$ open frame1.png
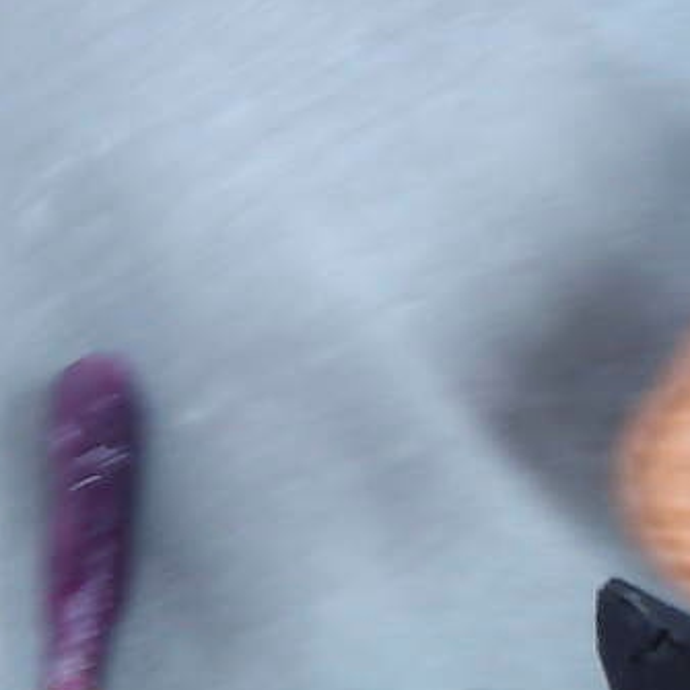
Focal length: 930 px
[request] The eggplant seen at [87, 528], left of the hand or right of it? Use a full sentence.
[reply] Aligning the TCP with the eggplant seen at [87, 528] requires a shift to the left.
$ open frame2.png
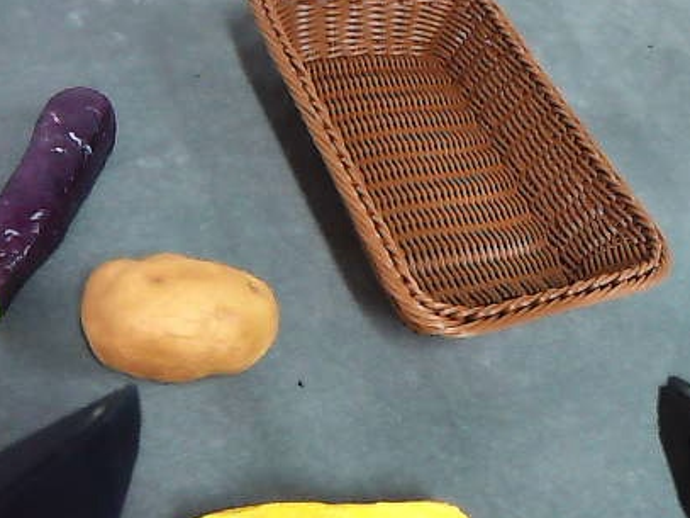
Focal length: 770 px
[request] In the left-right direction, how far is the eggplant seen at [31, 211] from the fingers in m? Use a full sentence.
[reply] For the fingers to line up with the eggplant seen at [31, 211], the hand should shift 0.184 m to the left.
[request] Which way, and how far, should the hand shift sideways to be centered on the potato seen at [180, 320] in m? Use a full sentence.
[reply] Relative to the jaws, the side-to-side position of the potato seen at [180, 320] is 0.102 m to the left.
